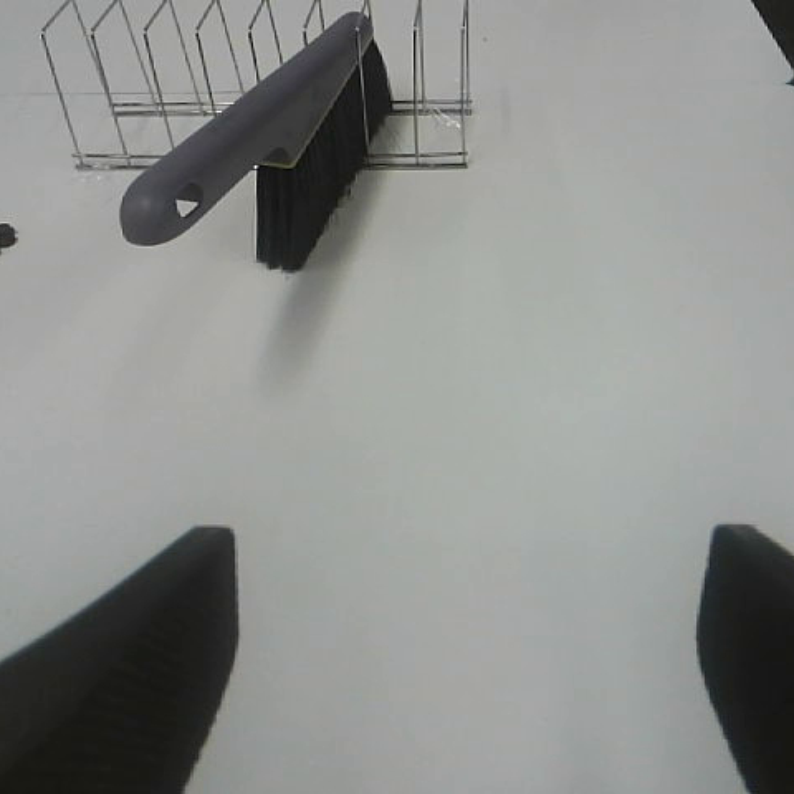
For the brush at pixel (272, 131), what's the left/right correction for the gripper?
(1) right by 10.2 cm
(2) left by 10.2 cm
(2) left by 10.2 cm

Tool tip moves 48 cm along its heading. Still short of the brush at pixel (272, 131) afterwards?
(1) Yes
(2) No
(2) No

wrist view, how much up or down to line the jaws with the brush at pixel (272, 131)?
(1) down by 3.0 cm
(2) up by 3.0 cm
(2) up by 3.0 cm

